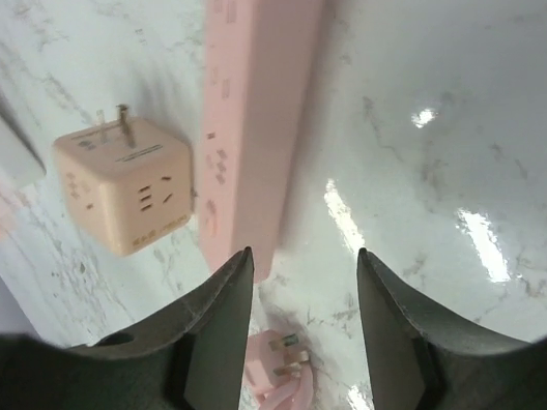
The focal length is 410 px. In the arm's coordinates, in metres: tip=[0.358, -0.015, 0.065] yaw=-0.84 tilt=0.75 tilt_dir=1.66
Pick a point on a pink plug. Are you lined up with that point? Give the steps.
Pink plug: pixel (276, 353)
Spot straight below the gripper: (367, 213)
Offset right in the picture ≈ -0.051 m
Offset up in the picture ≈ -0.108 m
Picture right, in the arm's axes = (cos(yaw), sin(yaw)) = (cos(-0.84), sin(-0.84)) = (0.667, -0.745)
Picture up, in the arm's axes = (-sin(yaw), cos(yaw)) = (0.745, 0.667)
Move = offset right · picture right + offset up · picture up = -0.051 · (0.667, -0.745) + (-0.108) · (0.745, 0.667) = (-0.114, -0.034) m
Target = tip + move = (0.358, -0.015) + (-0.114, -0.034) = (0.244, -0.049) m
Length of the move = √((-0.114)² + (-0.034)²) = 0.119 m
Lined up (within 0.02 m)? 0.119 ≥ 0.02, so no
